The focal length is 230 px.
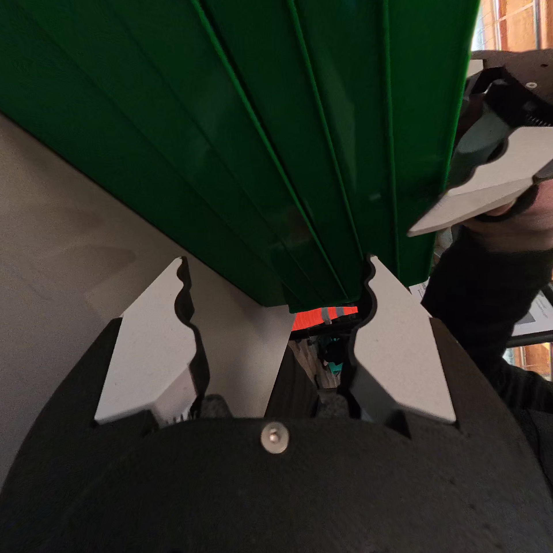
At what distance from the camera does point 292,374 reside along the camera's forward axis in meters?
0.36

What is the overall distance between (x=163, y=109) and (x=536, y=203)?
0.831ft

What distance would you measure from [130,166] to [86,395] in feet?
0.38

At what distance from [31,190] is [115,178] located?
38 millimetres

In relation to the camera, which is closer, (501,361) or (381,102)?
(381,102)

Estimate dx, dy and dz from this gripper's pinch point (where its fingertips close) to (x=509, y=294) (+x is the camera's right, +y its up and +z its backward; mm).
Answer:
(247, -35, -95)

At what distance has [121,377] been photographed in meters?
0.07

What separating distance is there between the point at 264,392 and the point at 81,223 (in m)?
0.21

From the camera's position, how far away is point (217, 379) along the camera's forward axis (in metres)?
0.18

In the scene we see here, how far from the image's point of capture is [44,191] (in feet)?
0.36

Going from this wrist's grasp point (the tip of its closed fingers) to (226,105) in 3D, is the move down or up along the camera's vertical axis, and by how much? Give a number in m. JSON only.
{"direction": "up", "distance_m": 0.057}

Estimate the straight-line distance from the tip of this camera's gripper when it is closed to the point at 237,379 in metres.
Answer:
0.13

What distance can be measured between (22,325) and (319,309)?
75.26 inches

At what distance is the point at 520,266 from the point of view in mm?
223

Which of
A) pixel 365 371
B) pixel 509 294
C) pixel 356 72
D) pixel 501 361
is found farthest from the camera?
pixel 501 361

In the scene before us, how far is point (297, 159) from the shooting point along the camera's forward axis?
120 mm

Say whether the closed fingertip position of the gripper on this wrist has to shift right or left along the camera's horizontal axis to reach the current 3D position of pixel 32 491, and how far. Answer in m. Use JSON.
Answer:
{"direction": "left", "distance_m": 0.048}

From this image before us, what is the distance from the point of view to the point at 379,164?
4.81 inches

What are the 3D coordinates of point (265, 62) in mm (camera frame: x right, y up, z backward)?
(-4, 81, -87)

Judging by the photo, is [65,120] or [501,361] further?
[501,361]

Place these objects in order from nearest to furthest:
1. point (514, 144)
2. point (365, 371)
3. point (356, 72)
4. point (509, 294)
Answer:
point (365, 371)
point (356, 72)
point (514, 144)
point (509, 294)

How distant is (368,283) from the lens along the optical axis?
0.10 meters

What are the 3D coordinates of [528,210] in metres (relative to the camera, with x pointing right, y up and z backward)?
(0.194, 0.051, -0.179)

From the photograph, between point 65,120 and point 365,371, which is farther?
point 65,120

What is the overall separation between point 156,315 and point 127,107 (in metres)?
0.09

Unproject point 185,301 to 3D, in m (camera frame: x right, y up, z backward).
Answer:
(-0.039, -0.011, -0.099)

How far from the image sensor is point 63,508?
0.04 m
